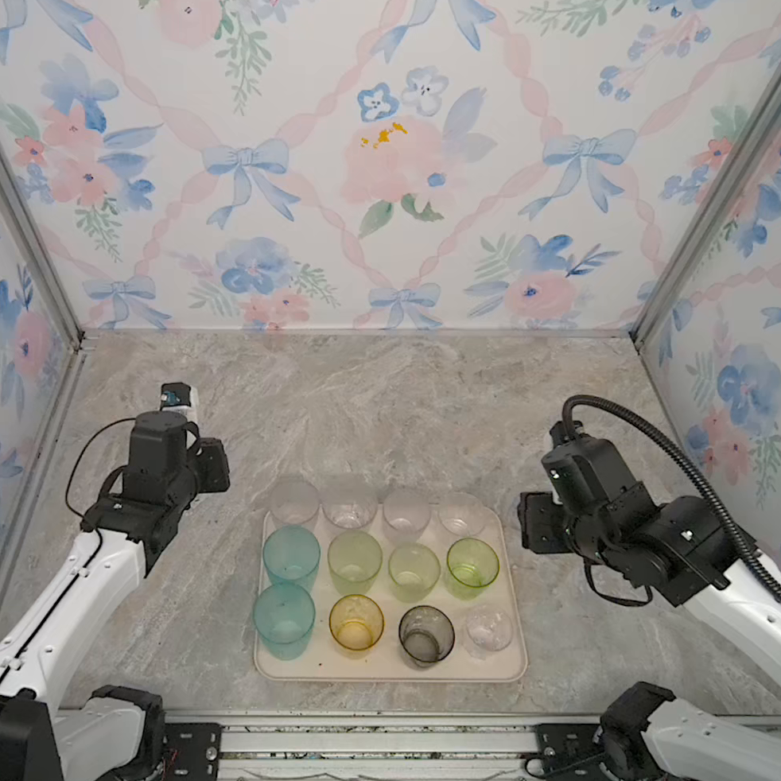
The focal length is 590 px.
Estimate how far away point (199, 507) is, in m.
0.988
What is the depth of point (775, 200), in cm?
92.5
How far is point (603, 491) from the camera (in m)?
0.545
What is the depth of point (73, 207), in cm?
105.7
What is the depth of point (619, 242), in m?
1.127
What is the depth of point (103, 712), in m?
0.613
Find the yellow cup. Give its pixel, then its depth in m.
(356, 624), 0.854 m
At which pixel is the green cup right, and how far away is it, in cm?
(472, 563), 90.3 cm
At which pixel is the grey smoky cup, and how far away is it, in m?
(426, 636), 0.848 m
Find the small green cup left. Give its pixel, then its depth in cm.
(412, 573), 90.9 cm
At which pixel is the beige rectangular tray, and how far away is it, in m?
(371, 605), 0.810 m
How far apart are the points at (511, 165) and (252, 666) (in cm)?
89.8
